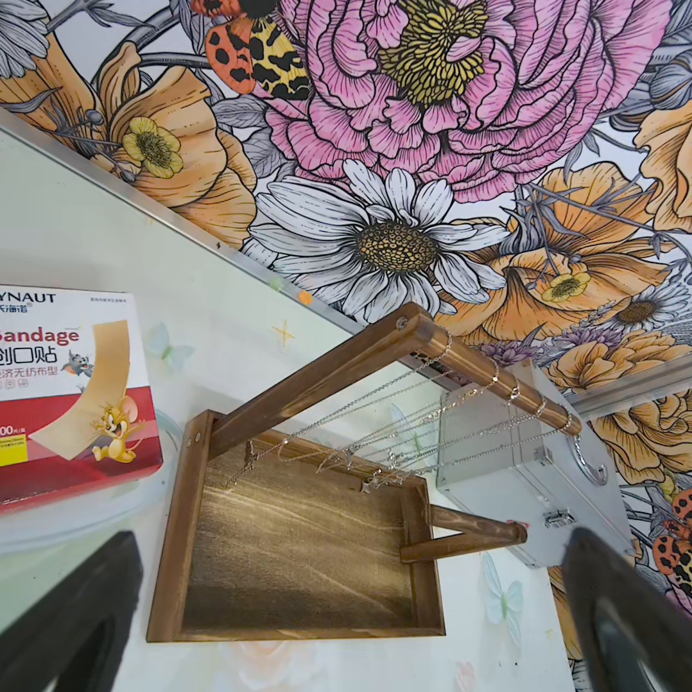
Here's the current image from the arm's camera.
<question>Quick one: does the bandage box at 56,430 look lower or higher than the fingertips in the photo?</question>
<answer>Higher.</answer>
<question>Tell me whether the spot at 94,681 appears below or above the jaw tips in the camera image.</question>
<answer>Below.</answer>
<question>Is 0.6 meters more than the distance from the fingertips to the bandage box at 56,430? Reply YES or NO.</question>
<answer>YES.</answer>
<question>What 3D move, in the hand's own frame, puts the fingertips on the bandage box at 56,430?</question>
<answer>0.189 meters to the left, 0.097 meters down, 0.149 meters forward.</answer>
